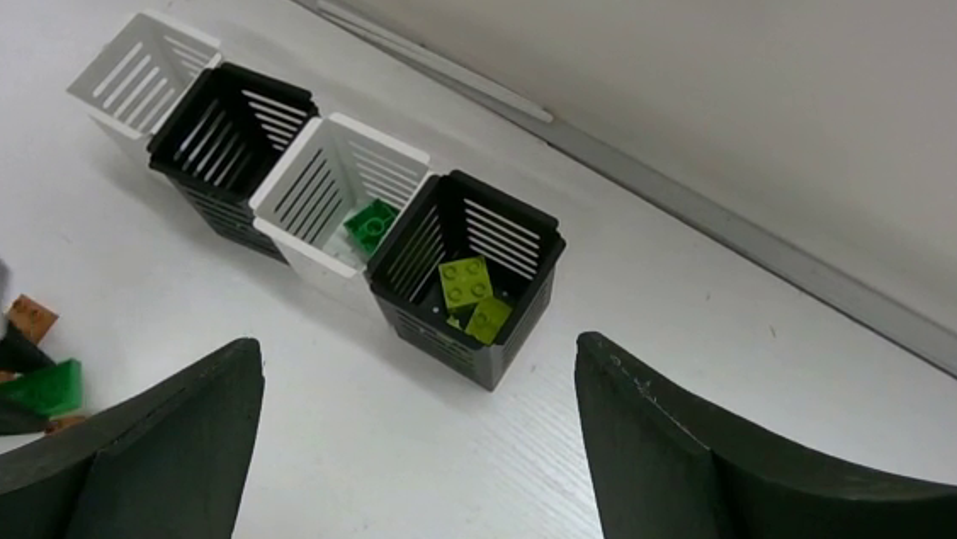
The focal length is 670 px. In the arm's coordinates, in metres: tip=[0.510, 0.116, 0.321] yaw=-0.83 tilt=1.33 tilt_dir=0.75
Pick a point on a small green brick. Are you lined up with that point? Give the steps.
Small green brick: pixel (368, 223)
Going straight down, the gripper lands at: (465, 505)
Gap right in the image ≈ -0.061 m
Gap up in the image ≈ 0.183 m
Image right, in the arm's axes = (cos(yaw), sin(yaw)) = (cos(-0.83), sin(-0.83)) = (0.675, -0.738)
Image up, in the arm's axes = (-sin(yaw), cos(yaw)) = (0.738, 0.675)
Move = gap right × image right + gap up × image up = -0.061 × (0.675, -0.738) + 0.183 × (0.738, 0.675) = (0.094, 0.169) m
Goal = tip + move = (0.510, 0.116) + (0.094, 0.169) = (0.604, 0.285) m
Distance to move = √(0.094² + 0.169²) = 0.193 m
Lined up (within 0.02 m)? 0.193 ≥ 0.02, so no
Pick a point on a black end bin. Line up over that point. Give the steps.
Black end bin: pixel (524, 233)
Going straight down, the gripper lands at: (465, 505)
Gap right in the image ≈ 0.041 m
Gap up in the image ≈ 0.137 m
Image right, in the arm's axes = (cos(yaw), sin(yaw)) = (cos(-0.83), sin(-0.83)) = (0.675, -0.738)
Image up, in the arm's axes = (-sin(yaw), cos(yaw)) = (0.738, 0.675)
Move = gap right × image right + gap up × image up = 0.041 × (0.675, -0.738) + 0.137 × (0.738, 0.675) = (0.129, 0.062) m
Goal = tip + move = (0.510, 0.116) + (0.129, 0.062) = (0.639, 0.178) m
Distance to move = √(0.129² + 0.062²) = 0.143 m
Lined up already (within 0.02 m)? 0.143 ≥ 0.02, so no
